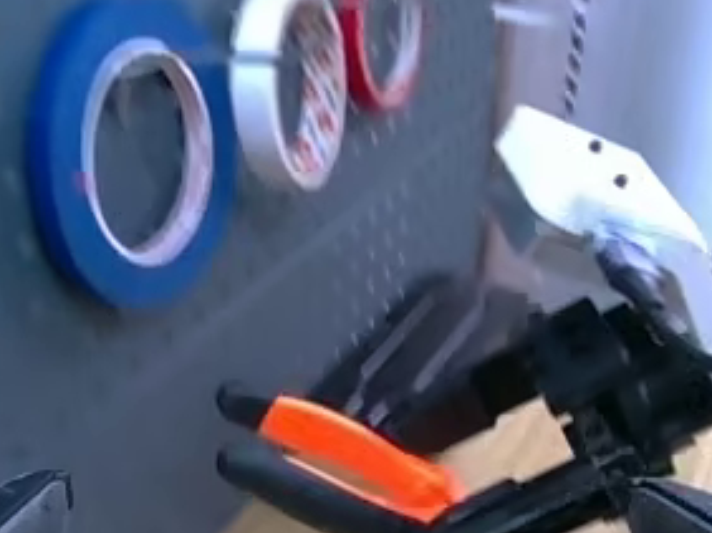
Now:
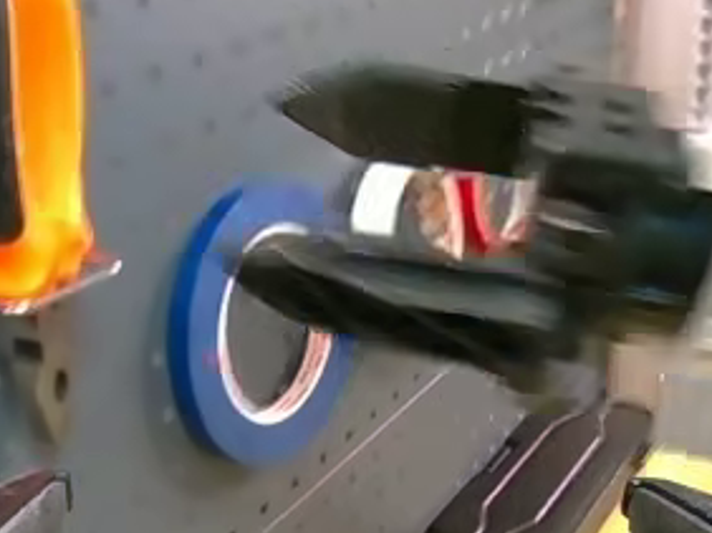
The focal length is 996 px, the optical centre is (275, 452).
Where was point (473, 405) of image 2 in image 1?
[354, 273]
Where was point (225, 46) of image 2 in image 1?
out of view
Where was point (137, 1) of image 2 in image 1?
out of view
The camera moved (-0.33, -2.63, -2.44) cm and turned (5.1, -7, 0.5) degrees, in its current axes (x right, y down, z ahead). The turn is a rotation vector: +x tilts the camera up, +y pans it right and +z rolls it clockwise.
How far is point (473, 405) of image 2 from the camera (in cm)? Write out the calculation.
In image 1: (354, 273)
Lens distortion: small
With the camera's turn undone = (354, 273) rotated by (-5.1, 7, -0.5) degrees = (475, 360)
Parallax in y = 360 − 405 = -45 px
Pixels from centre = 360 − 452 = -92 px
Depth = (focal length × move down − pixels from centre × move ahead) / parallax = (996 × (-2.63) − (-92) × (-2.44)) / (-45) = (-2619.48 − 224.48) / (-45) = -2843.96 / (-45) = 63.2 cm
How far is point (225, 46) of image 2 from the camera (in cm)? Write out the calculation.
In image 1: out of view, so can't triangulate
Estimated depth ≈ 37.3 cm
